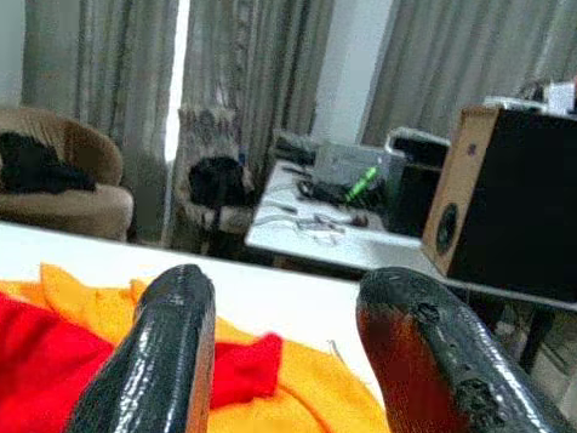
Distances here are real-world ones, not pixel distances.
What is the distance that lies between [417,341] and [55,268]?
1.992ft

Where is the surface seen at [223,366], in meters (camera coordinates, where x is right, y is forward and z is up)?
(-0.052, 0.382, -0.120)

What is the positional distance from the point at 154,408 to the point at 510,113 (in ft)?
3.34

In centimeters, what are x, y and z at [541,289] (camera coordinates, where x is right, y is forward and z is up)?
(50.6, 101.6, -14.8)

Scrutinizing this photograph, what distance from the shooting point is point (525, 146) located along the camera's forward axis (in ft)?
3.16

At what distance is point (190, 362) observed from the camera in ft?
0.22

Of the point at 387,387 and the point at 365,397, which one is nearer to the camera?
the point at 387,387

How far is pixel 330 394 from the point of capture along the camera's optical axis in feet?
1.32

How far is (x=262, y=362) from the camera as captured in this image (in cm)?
39.3

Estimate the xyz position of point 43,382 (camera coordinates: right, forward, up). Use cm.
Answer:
(-15.3, 29.1, -10.4)

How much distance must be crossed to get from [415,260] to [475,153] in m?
0.26

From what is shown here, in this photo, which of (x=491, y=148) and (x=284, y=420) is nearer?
(x=284, y=420)

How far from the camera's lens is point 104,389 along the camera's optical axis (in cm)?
6.1

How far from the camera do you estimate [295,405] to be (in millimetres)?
369

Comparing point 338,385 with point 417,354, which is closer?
point 417,354

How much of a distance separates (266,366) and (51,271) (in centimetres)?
34.3

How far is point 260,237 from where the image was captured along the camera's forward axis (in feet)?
3.43

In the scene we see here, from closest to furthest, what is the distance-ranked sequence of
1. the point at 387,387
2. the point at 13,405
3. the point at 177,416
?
1. the point at 177,416
2. the point at 387,387
3. the point at 13,405

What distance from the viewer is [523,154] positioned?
96.6 centimetres

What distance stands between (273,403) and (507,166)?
775 mm

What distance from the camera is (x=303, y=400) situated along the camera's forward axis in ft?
1.23

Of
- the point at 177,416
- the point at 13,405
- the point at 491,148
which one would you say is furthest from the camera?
the point at 491,148
